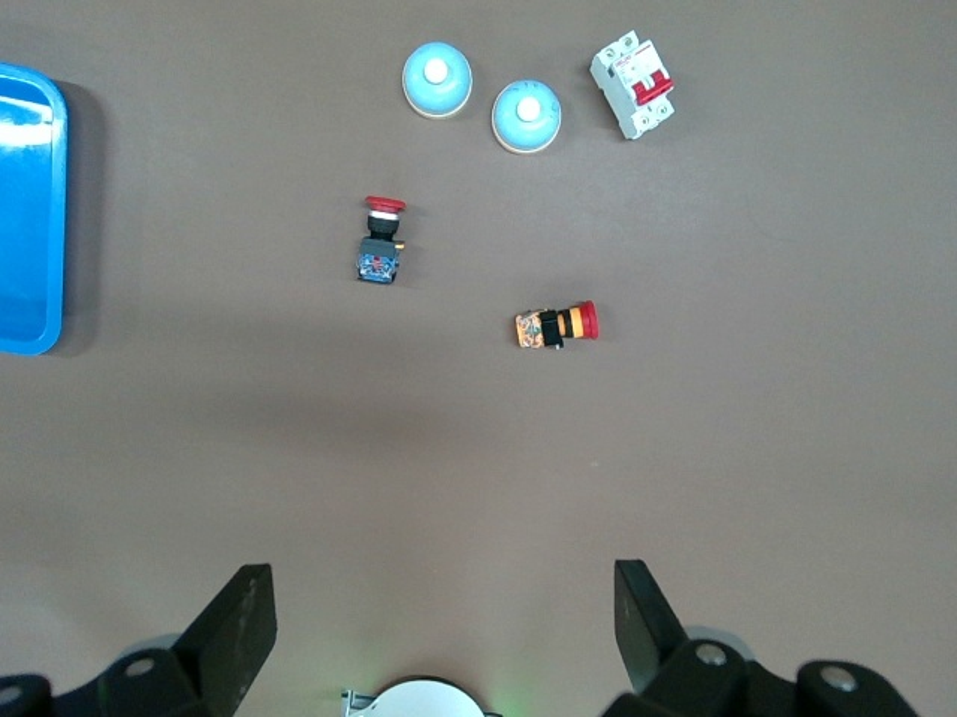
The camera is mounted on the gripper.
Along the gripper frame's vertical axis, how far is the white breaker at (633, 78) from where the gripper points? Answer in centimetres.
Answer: It's 25.5 centimetres up.
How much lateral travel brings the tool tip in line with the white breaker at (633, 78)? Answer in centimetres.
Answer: It comes to 13.9 centimetres right.
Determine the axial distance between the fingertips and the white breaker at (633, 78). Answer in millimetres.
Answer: 341 millimetres forward.
